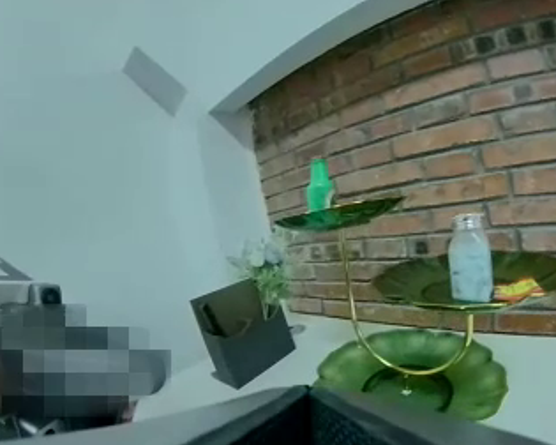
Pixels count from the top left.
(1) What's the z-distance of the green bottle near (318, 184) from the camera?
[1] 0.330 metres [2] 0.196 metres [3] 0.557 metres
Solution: [1]
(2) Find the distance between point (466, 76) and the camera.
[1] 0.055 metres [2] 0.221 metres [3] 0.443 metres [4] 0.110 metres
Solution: [3]
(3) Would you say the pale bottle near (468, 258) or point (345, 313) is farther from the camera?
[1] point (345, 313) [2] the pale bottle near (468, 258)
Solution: [1]
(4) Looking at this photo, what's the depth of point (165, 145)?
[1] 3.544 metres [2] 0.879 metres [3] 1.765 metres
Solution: [2]
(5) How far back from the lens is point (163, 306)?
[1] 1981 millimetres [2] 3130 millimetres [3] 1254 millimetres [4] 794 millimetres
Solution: [4]
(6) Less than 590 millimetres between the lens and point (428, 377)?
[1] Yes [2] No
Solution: [1]
